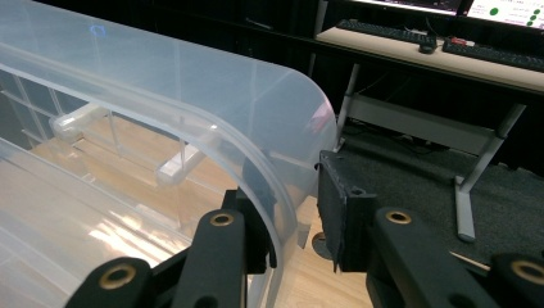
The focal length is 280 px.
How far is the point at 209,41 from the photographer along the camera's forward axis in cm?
148.0

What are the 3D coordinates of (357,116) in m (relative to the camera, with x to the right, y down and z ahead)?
(0.510, -0.224, 1.658)

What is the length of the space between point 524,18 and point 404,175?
35.09 inches

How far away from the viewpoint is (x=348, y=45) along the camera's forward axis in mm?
1040

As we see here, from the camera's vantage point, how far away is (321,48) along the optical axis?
101.8 cm

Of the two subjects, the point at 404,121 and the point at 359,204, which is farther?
the point at 404,121

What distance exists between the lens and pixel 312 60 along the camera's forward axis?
1940 millimetres

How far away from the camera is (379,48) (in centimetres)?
105.1

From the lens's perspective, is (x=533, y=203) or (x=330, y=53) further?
(x=533, y=203)

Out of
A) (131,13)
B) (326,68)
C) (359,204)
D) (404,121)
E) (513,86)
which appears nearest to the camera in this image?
(359,204)

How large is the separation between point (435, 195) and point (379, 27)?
0.944 meters

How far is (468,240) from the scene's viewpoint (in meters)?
1.279

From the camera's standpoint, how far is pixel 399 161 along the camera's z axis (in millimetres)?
1775

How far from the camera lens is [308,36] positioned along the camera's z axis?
6.297 feet

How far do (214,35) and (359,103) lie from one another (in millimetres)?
886

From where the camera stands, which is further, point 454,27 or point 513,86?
point 454,27

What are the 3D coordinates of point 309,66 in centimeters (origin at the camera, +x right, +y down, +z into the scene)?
(27.1, -61.9, 196.6)

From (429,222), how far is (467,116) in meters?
0.774

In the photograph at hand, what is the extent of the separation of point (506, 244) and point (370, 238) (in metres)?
1.667

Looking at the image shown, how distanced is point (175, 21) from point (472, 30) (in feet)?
4.667

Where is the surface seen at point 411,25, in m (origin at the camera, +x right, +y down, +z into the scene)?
(0.701, -0.646, 1.389)

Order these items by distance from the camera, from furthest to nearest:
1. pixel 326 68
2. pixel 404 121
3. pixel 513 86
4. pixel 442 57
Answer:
pixel 326 68
pixel 404 121
pixel 442 57
pixel 513 86

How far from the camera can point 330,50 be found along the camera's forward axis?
39.80 inches
